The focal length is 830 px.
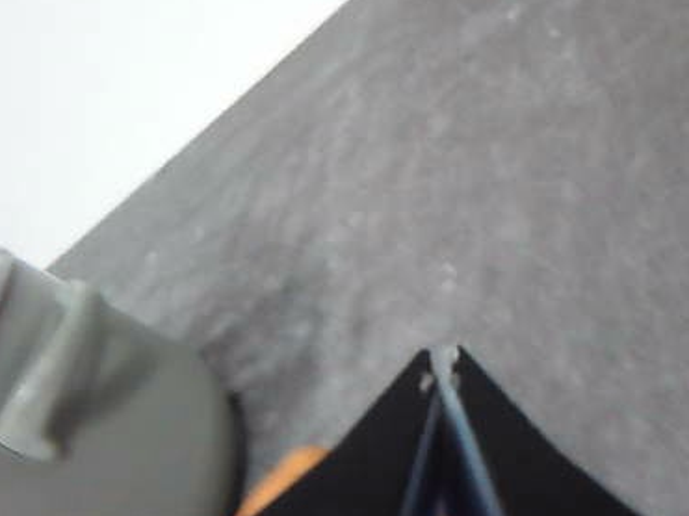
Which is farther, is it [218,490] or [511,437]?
[218,490]

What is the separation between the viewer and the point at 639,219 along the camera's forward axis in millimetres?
305

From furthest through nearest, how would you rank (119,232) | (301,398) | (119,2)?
(119,232) → (119,2) → (301,398)

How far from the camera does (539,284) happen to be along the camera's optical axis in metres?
0.330

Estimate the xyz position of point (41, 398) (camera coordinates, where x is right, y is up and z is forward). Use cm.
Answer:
(-10.9, -5.0, 32.4)

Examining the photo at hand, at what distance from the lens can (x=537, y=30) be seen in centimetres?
45.7

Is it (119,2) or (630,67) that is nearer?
(630,67)

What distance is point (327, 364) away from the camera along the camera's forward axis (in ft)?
1.386

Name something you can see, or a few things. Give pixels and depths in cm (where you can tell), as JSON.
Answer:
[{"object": "potato", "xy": [281, 479]}, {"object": "pot", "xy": [39, 492], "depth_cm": 33.1}]

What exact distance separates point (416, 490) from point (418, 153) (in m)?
0.397

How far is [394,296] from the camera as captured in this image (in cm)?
41.1

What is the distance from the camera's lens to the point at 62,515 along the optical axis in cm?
33.4

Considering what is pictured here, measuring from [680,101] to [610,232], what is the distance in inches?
2.54

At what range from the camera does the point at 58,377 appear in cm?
32.4

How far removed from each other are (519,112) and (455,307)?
0.118 metres

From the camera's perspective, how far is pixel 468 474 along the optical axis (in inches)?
3.79

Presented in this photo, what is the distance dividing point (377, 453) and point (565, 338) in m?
0.220

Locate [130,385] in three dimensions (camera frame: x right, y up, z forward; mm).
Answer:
(-89, -53, 373)
